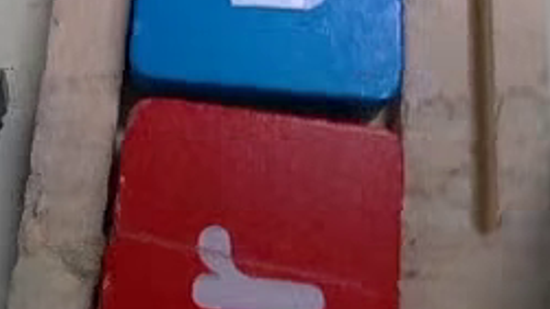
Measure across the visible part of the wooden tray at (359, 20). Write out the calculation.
Physical size ≈ 6.1 cm
Endpoints: (56, 0), (544, 33)
Size in the image = √((544 - 56)² + (33 - 0)²) = 489 px
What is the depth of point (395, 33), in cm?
10.0
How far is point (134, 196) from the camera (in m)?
0.09
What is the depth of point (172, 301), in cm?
8.7
